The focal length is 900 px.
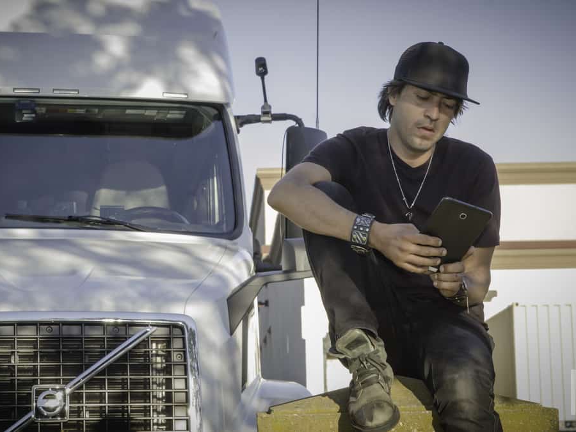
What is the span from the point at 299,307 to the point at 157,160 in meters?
12.5

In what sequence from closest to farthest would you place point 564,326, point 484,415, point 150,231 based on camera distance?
point 484,415 < point 150,231 < point 564,326

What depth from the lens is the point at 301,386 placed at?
197 inches

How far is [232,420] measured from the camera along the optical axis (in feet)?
13.0

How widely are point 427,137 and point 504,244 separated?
50.6ft

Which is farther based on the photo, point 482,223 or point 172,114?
point 172,114

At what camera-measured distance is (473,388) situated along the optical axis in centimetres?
354

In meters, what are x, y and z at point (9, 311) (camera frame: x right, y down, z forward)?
(-1.11, 0.38, 3.55)

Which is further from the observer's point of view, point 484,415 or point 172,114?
point 172,114

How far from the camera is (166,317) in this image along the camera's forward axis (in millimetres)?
3692

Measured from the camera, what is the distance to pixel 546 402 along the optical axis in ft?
56.6

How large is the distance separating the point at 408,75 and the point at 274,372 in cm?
1631

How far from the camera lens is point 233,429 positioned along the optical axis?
3943mm

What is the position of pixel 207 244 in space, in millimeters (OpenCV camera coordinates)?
(-404, 145, 4497)

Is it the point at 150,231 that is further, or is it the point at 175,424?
the point at 150,231

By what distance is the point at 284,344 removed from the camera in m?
19.1

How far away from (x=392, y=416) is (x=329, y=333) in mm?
605

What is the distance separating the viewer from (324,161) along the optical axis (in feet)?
14.5

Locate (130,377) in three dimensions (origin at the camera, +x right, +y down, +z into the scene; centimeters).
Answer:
(-64, 66, 363)

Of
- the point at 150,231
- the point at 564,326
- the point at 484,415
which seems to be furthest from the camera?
the point at 564,326

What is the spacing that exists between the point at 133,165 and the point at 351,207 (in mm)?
1295

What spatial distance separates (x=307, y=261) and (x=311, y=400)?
2.97 feet

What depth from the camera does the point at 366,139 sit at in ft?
15.0
